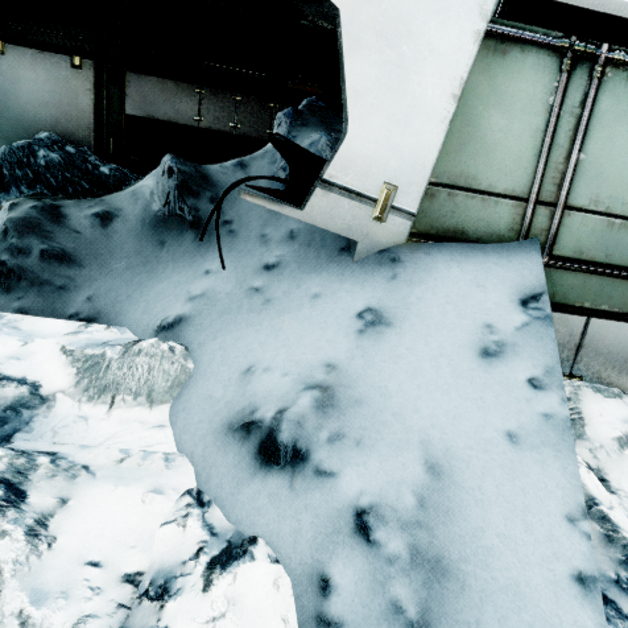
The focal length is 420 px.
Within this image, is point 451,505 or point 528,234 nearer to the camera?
point 451,505

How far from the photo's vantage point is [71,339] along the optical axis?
9.74 ft

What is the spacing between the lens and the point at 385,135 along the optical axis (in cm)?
274

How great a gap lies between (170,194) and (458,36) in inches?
108

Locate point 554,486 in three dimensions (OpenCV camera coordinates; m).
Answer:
(0.97, 0.69, 1.61)

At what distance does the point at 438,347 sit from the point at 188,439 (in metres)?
1.44

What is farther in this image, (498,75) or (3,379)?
(498,75)

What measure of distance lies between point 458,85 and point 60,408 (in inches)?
123

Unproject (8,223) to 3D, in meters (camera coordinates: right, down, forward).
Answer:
(-2.64, -0.79, 3.94)

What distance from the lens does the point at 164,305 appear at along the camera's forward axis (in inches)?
132

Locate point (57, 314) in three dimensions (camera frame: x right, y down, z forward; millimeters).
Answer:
(-1987, 5, 3507)

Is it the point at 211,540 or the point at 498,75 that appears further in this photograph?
the point at 498,75

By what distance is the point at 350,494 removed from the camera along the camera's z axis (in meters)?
1.71

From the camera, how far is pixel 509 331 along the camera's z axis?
231 centimetres

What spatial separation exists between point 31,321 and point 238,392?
1829 millimetres

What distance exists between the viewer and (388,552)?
1.50m

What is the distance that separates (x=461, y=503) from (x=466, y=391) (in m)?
0.58

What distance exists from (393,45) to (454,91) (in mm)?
513

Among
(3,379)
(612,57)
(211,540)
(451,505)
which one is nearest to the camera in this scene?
(451,505)

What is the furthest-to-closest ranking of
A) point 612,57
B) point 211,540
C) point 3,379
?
point 612,57 > point 3,379 > point 211,540

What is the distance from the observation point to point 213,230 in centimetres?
382

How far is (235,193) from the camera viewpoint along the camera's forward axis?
4051 mm

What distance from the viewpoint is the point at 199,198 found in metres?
3.98
